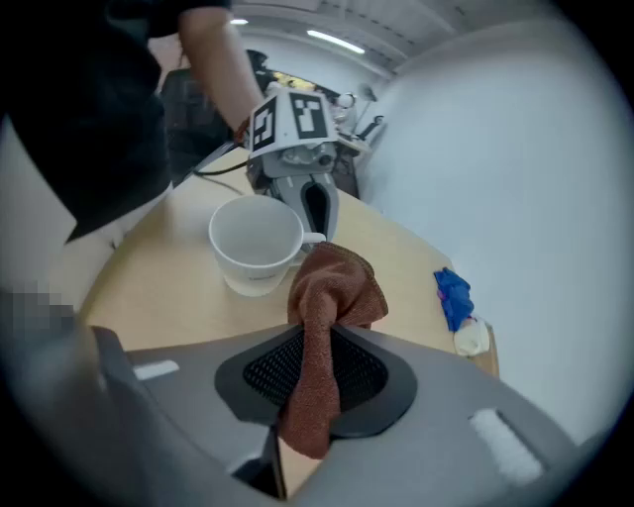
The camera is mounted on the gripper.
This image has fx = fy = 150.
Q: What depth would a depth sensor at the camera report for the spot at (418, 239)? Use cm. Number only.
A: 50.7
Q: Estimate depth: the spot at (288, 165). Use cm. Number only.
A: 15.7
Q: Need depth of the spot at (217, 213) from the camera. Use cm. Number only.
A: 12.2
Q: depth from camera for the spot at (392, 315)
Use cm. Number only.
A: 26.2
